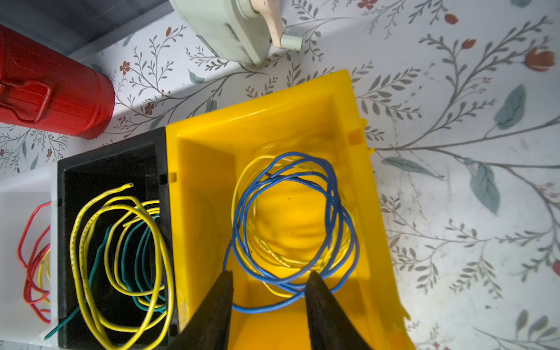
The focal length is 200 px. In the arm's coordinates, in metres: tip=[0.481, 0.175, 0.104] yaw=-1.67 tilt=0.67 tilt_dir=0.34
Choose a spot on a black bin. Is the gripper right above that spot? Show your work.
Black bin: pixel (131, 161)
Going straight down, the gripper lands at: (299, 243)
Error right in the image ≈ -0.130 m
Error up in the image ≈ 0.067 m
Image right, in the arm's axes = (cos(yaw), sin(yaw)) = (cos(-1.67), sin(-1.67)) = (-0.099, -0.995)
Image up, in the arm's axes = (-sin(yaw), cos(yaw)) = (0.995, -0.099)
Move = error right * image right + error up * image up = -0.130 * (-0.099, -0.995) + 0.067 * (0.995, -0.099) = (0.080, 0.123) m
Goal = tip + move = (0.481, 0.175) + (0.080, 0.123) = (0.561, 0.298) m
Length of the move = sqrt(0.080^2 + 0.123^2) = 0.147 m
Lined up (within 0.02 m)? 0.147 >= 0.02, so no
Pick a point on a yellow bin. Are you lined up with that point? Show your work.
Yellow bin: pixel (306, 118)
Going straight down, the gripper lands at: (299, 243)
Error right in the image ≈ 0.017 m
Error up in the image ≈ 0.085 m
Image right, in the arm's axes = (cos(yaw), sin(yaw)) = (cos(-1.67), sin(-1.67)) = (-0.099, -0.995)
Image up, in the arm's axes = (-sin(yaw), cos(yaw)) = (0.995, -0.099)
Move = error right * image right + error up * image up = 0.017 * (-0.099, -0.995) + 0.085 * (0.995, -0.099) = (0.083, -0.025) m
Goal = tip + move = (0.481, 0.175) + (0.083, -0.025) = (0.564, 0.150) m
Length of the move = sqrt(0.083^2 + (-0.025)^2) = 0.087 m
Lined up (within 0.02 m)? 0.087 >= 0.02, so no
